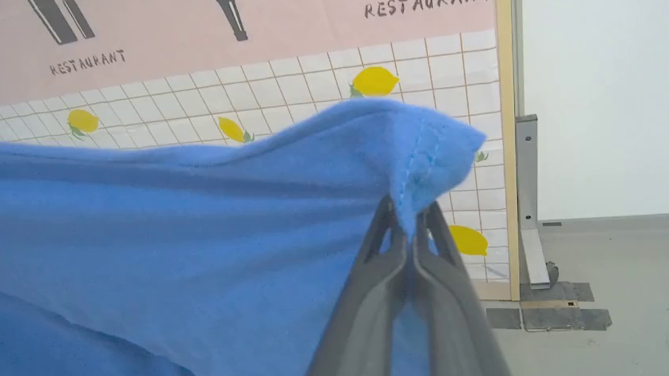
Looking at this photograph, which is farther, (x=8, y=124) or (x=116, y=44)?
(x=8, y=124)

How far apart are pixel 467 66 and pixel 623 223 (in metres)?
0.61

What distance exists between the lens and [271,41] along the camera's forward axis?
0.61 meters

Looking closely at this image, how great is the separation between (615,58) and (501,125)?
268mm

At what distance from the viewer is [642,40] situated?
1.921 ft

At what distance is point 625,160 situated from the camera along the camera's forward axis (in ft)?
2.39

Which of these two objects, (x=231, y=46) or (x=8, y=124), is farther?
(x=8, y=124)

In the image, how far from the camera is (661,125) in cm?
66.4

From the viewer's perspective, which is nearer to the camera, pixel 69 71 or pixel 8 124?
pixel 69 71

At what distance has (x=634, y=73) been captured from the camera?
622 millimetres

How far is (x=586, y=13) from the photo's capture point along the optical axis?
1.936 ft

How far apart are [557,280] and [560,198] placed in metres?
0.18

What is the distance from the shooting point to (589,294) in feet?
2.51

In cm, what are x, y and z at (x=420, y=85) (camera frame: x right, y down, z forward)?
(13.1, -15.5, 58.2)

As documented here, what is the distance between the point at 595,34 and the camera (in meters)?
0.60

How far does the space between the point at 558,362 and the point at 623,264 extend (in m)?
0.28

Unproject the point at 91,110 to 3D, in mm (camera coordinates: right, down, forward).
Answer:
(-455, -148, 804)

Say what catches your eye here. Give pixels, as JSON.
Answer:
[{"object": "garment", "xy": [146, 231]}]
